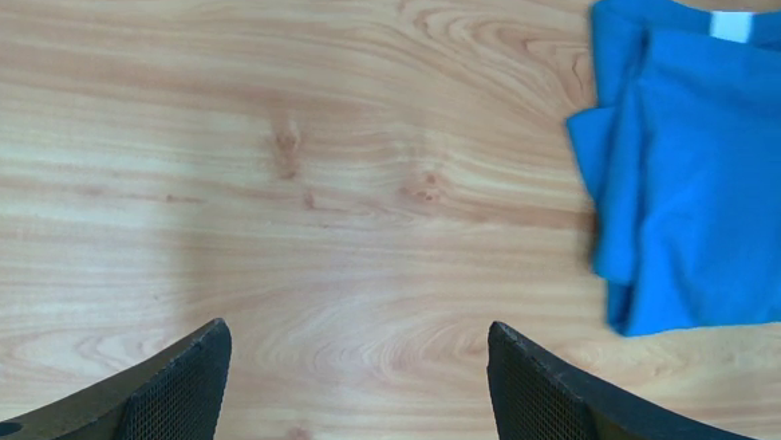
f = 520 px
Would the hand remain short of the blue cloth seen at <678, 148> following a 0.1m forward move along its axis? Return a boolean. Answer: true
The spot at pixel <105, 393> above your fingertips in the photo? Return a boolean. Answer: False.
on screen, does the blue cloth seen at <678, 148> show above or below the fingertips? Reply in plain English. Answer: In the image, the blue cloth seen at <678, 148> is above the fingertips.
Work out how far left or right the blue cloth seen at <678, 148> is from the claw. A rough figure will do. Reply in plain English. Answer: The lateral offset of the blue cloth seen at <678, 148> from the gripper fingertips is 8in right.
